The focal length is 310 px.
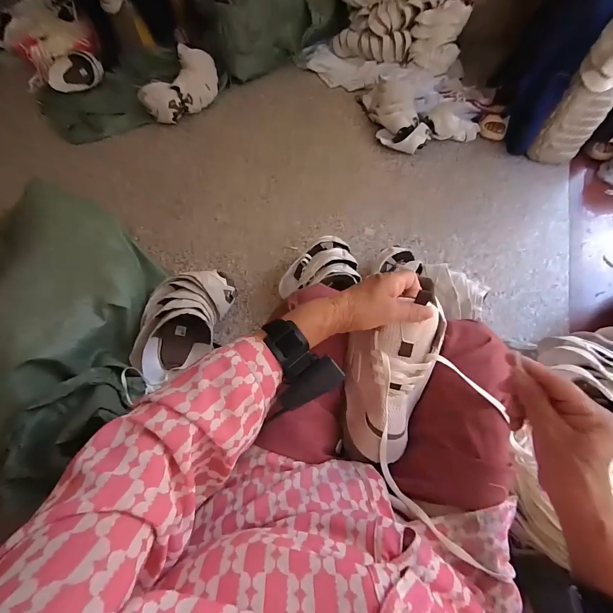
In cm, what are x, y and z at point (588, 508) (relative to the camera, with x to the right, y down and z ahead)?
(23.1, 16.5, 25.4)

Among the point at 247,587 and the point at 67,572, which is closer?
the point at 67,572

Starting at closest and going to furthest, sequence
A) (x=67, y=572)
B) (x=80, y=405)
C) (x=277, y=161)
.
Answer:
(x=67, y=572) → (x=80, y=405) → (x=277, y=161)

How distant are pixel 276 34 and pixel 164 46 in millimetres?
507

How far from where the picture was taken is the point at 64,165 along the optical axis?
115.3 cm

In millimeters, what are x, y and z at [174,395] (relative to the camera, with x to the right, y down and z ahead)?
(-111, 75, 261)

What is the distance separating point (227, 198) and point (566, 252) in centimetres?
115.2

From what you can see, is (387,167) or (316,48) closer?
(387,167)

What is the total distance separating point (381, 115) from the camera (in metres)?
1.266

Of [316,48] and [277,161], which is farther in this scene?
[316,48]

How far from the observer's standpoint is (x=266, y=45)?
4.606ft

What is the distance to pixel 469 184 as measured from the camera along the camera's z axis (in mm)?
1167

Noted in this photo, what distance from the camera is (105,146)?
1218 mm

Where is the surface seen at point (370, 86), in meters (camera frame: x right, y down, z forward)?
(0.286, -0.984, 1.382)

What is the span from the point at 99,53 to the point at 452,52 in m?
1.604

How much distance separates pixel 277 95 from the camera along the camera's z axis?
1416 millimetres

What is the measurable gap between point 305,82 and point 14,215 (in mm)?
1301

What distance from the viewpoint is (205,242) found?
3.382 ft

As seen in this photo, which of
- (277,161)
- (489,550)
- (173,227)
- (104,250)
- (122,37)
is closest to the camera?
(489,550)

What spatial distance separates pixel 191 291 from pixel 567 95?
1333 millimetres

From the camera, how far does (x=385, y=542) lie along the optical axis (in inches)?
10.26

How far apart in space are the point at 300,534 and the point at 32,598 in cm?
19.0

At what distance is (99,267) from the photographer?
0.801m
